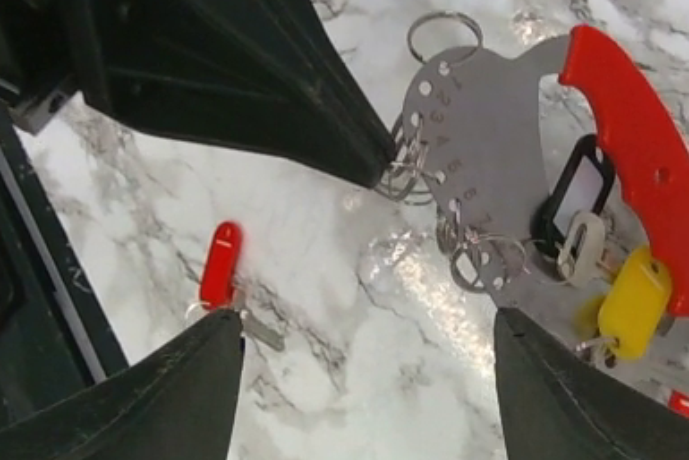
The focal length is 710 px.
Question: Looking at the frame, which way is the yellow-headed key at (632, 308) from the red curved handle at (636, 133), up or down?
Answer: down

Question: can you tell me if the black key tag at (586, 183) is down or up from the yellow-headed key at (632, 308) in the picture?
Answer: up

